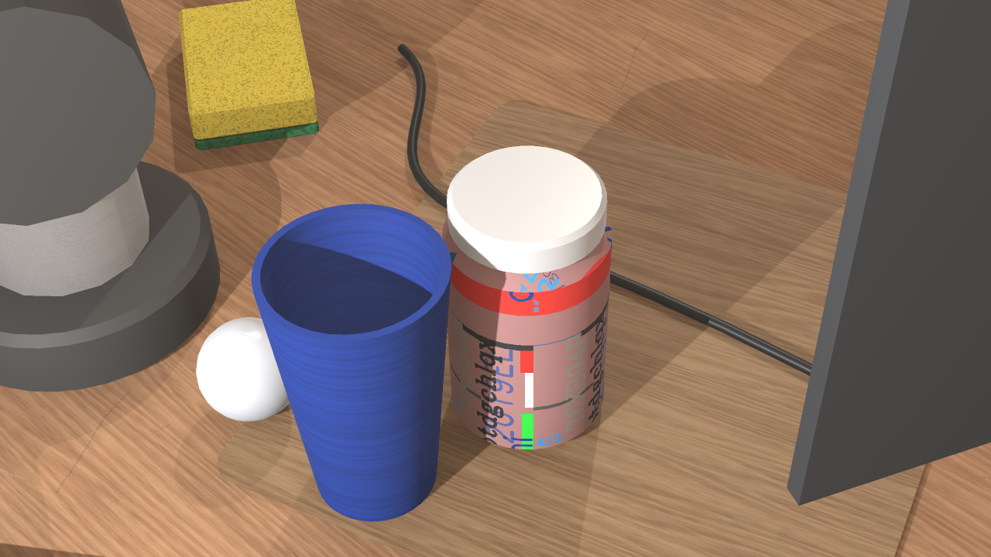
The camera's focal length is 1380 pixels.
Checking: how far is the jar @ [528, 295] from my camera right now, in cm? Use a full sentence.
=> The estimated depth of the jar @ [528, 295] from the camera is 49.7 centimetres.
Is the sponge @ [246, 73] farther from the camera than the ball @ [241, 371], or is it the other way around? Use a full sentence.
=> Depth comparison of the sponge @ [246, 73] and the ball @ [241, 371]: the farther is the sponge.
The cup @ [365, 377] or the point at [50, 319]: which one is farther away from the camera? Use a full sentence.
=> Between the cup @ [365, 377] and the point at [50, 319], the object deeper in the scene is the point at [50, 319].
